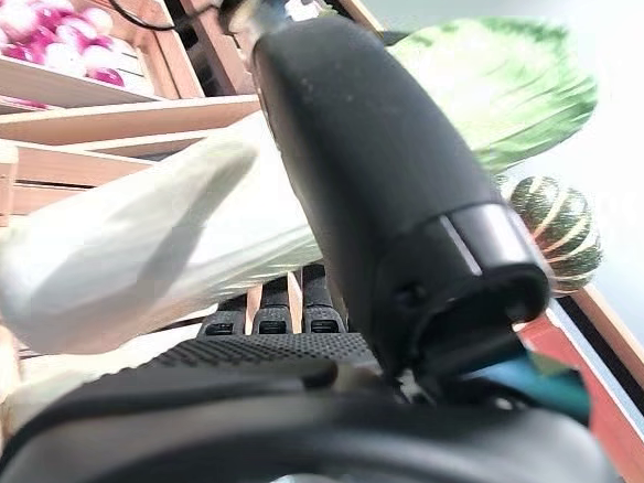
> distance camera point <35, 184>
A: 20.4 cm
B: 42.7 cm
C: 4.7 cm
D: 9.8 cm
B
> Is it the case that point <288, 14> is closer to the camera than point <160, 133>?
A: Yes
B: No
A
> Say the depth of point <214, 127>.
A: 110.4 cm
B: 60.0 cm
B
